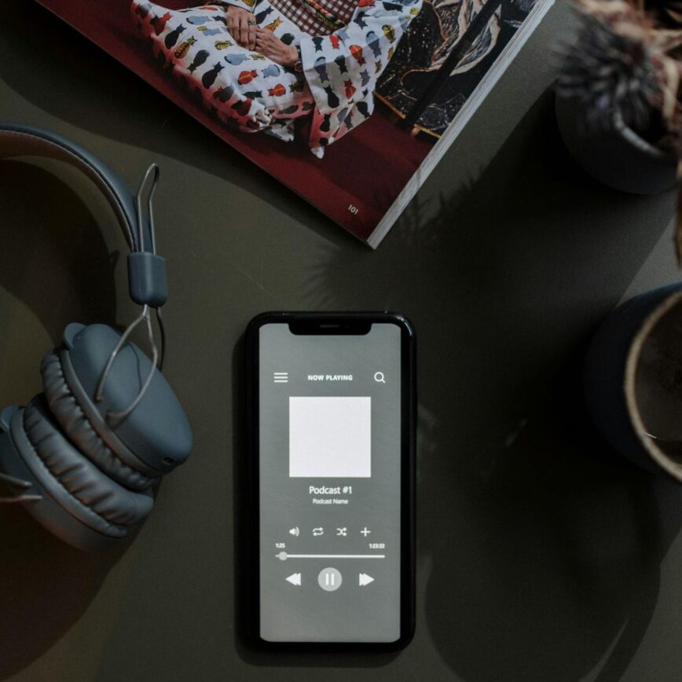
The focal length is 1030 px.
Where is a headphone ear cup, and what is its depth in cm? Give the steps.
Pixel: (121, 390)
Edges: (69, 325), (177, 465)
Size in the image = √((177 − 69)² + (465 − 325)²) = 177 px
Actual size ≈ 6.8 cm
Distance from the camera = focal length × actual size ÷ size in the image = 1030 × 6.8 ÷ 177 = 39.6 cm
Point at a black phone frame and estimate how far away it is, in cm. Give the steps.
Pixel: (407, 472)
Edges: (331, 649), (336, 312)
Size in the image = √((336 − 331)² + (649 − 312)²) = 337 px
Actual size ≈ 14.6 cm
Distance from the camera = focal length × actual size ÷ size in the image = 1030 × 14.6 ÷ 337 = 44.6 cm
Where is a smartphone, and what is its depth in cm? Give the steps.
Pixel: (331, 480)
Edges: (331, 313), (331, 647)
Size in the image = 647 − 313 = 334 px
Actual size ≈ 14.6 cm
Distance from the camera = focal length × actual size ÷ size in the image = 1030 × 14.6 ÷ 334 = 45.0 cm
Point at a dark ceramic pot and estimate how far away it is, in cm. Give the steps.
Pixel: (614, 152)
Edges: (555, 109), (673, 186)
Size in the image = √((673 − 555)² + (186 − 109)²) = 141 px
Actual size ≈ 5.5 cm
Distance from the camera = focal length × actual size ÷ size in the image = 1030 × 5.5 ÷ 141 = 40.2 cm
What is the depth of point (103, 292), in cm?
44.7
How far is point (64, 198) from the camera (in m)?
0.45
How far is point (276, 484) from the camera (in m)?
0.45
